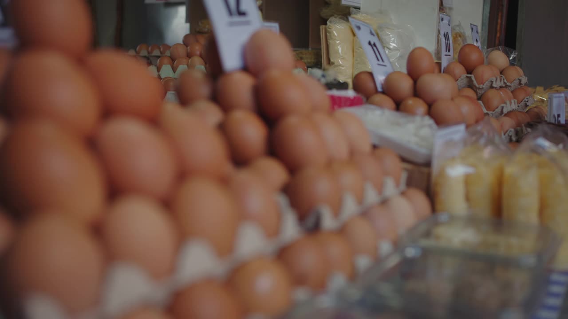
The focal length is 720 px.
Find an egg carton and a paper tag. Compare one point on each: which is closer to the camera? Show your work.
Egg carton: pixel (490, 83), depth ≈ 113.4 cm
Paper tag: pixel (373, 52), depth ≈ 100.7 cm
Compare the depths: 100.7 < 113.4
Answer: paper tag
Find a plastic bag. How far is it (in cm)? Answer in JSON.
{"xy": [341, 48], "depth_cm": 152.1}
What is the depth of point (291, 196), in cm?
67.3
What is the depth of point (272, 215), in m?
0.638
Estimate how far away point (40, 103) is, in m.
0.579
